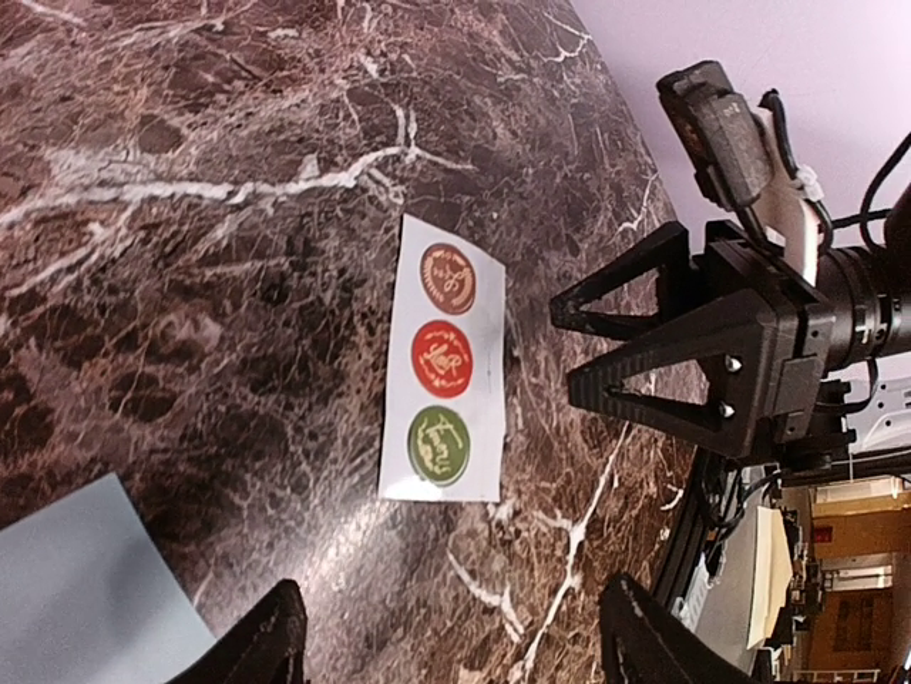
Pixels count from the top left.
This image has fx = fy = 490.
Going straight, would the gripper go more than 0.051 m wide of the green sticker at (437, 433)?
Answer: No.
Does the gripper's current heading pass within 0.01 m of the brown sticker at (447, 271)?
Answer: No.
Suppose the gripper extends 0.08 m forward. Do the fingertips end up short of the point level with the red sticker at (441, 352)?
Answer: Yes.
